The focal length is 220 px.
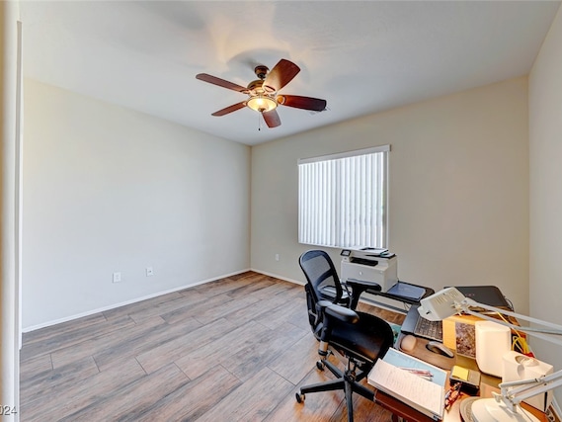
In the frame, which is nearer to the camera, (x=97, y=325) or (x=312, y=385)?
(x=312, y=385)

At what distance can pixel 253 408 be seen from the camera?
146cm

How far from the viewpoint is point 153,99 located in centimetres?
258

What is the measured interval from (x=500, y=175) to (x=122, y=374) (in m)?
3.79

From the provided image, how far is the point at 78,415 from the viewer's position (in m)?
1.37

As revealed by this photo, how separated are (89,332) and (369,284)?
9.32 ft

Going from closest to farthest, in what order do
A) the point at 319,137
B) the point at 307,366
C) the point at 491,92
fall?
the point at 307,366 → the point at 491,92 → the point at 319,137

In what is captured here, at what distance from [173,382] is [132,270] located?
1820 mm

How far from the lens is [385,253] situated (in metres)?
2.11

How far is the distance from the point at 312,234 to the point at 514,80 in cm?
279

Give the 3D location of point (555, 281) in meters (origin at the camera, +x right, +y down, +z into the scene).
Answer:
(1.84, 0.47, 1.54)

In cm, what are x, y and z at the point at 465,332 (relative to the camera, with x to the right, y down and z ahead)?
(86, 57, 106)

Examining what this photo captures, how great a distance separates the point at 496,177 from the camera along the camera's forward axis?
225 cm

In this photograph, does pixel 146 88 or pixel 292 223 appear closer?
pixel 146 88

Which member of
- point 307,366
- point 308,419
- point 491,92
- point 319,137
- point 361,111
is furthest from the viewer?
point 319,137

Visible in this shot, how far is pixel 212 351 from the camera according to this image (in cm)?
202

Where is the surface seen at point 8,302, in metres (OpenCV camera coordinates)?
(-0.62, 0.21, 0.49)

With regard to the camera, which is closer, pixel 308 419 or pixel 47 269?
pixel 308 419

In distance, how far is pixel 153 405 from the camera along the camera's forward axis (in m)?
1.46

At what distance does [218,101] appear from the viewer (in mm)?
2613

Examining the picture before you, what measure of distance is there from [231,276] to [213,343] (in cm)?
199

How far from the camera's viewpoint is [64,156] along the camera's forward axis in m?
2.40

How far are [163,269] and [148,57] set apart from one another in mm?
2627
